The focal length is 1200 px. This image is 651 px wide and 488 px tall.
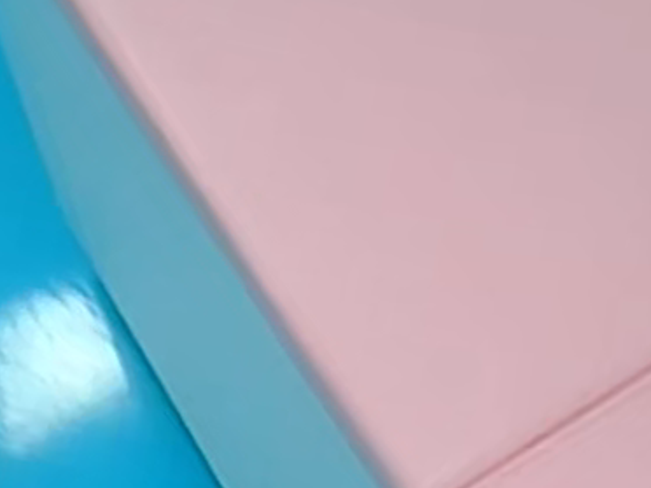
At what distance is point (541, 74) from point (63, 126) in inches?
26.27

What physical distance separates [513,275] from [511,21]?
0.213m

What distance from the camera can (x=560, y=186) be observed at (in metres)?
0.976

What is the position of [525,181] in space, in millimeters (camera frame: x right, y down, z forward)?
(168, -53, 988)

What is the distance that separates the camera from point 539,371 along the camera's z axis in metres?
0.965

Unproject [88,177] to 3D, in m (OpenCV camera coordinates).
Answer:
(-0.271, -0.079, 1.459)

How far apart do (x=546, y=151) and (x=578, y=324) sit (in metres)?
0.146

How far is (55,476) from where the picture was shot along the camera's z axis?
5.674ft

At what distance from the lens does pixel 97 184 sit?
1.458 m

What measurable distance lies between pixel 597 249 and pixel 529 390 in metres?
0.128

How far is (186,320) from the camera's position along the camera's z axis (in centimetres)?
143.7

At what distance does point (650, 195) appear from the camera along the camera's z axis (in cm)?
93.8

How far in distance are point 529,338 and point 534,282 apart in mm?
47

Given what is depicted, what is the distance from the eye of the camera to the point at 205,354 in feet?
4.682

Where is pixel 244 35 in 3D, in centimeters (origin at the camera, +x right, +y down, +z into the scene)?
(-6.6, -17.5, 102.2)

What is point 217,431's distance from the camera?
143.1 cm

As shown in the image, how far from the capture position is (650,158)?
94.1cm
